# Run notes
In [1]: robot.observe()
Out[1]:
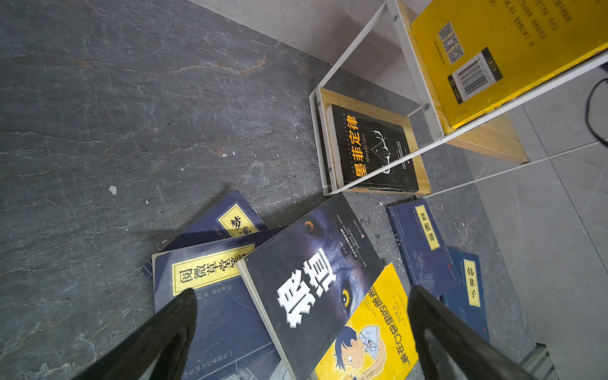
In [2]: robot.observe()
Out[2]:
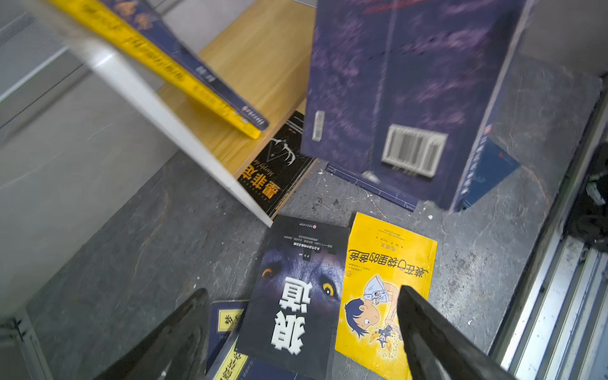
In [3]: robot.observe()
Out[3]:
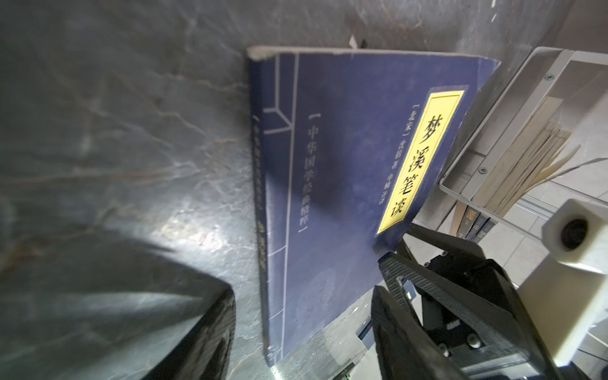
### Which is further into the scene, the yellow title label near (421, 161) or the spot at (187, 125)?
the yellow title label near (421, 161)

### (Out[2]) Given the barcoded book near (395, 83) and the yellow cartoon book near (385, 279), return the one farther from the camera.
the yellow cartoon book

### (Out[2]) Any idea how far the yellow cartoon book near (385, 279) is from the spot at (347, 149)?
roughly 26 cm

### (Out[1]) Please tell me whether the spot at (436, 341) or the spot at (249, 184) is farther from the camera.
the spot at (249, 184)

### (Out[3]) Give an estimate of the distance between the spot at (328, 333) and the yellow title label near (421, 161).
roughly 23 cm

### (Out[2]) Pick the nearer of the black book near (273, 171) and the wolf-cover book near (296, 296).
the wolf-cover book

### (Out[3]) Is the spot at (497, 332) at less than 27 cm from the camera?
yes

